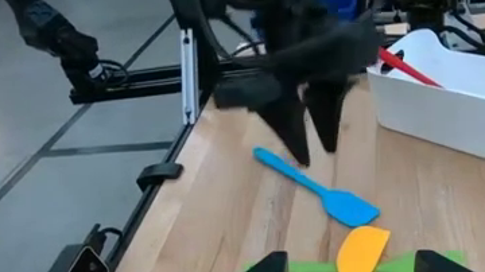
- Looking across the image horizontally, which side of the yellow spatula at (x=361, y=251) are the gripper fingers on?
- Left
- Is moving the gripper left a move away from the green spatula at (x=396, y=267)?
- Yes
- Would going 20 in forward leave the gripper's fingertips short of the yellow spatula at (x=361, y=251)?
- No
